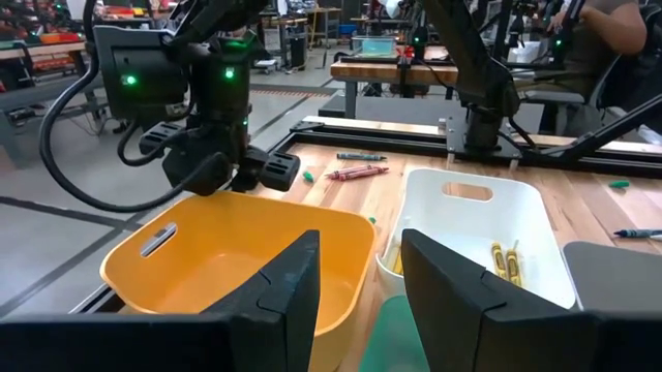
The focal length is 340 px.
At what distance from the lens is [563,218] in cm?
45.1

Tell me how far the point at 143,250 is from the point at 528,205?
38.5cm

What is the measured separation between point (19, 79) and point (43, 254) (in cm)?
187.7

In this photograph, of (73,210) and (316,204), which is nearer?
(316,204)

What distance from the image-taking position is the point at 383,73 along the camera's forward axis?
1581mm

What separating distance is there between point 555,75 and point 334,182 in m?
1.566

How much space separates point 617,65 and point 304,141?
1.785 meters

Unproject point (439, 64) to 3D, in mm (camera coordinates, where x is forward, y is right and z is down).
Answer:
(1596, 506, -594)

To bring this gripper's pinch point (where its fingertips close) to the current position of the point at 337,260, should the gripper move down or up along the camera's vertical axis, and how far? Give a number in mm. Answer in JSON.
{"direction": "down", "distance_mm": 54}

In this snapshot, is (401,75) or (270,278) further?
(401,75)

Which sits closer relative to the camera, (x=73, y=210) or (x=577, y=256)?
(x=577, y=256)

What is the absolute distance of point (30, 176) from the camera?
248.0 centimetres

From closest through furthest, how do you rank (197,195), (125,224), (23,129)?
(197,195) < (125,224) < (23,129)

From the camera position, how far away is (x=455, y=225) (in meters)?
0.406

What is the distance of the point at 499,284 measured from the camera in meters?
0.068

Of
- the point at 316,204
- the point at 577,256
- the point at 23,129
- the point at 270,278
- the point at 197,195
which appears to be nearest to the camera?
the point at 270,278

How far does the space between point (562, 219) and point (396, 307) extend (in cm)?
33.6

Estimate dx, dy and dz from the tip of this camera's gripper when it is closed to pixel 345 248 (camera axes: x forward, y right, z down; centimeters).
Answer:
(22.1, 0.3, 4.0)

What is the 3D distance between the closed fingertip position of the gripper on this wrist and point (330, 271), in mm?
247

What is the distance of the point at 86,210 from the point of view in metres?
2.062

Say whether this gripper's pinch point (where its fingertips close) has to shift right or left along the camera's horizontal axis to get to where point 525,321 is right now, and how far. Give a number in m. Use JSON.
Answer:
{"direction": "right", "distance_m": 0.019}

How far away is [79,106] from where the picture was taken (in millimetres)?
3314

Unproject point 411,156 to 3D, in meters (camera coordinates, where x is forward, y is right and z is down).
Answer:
(0.637, 0.148, -0.061)

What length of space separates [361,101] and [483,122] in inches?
43.29

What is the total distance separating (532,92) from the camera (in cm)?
156.6

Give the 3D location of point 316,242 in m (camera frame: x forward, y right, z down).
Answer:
(0.094, -0.005, 0.015)

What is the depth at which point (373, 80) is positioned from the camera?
160.7 cm
